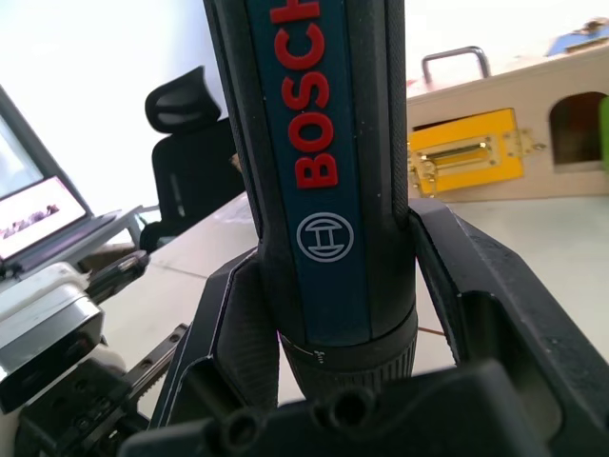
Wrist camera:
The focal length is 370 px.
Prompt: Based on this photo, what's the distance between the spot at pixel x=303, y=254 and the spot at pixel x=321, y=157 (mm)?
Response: About 21 millimetres, straight-line.

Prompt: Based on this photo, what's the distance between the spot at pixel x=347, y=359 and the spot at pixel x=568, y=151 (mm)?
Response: About 354 millimetres, straight-line.

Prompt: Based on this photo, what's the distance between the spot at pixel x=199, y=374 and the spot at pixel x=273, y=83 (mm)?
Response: About 52 millimetres, straight-line.

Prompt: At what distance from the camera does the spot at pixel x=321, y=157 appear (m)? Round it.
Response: About 0.07 metres.

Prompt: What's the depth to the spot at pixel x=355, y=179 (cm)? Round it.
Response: 7 centimetres or so.

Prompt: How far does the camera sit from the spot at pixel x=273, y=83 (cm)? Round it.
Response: About 7 centimetres.

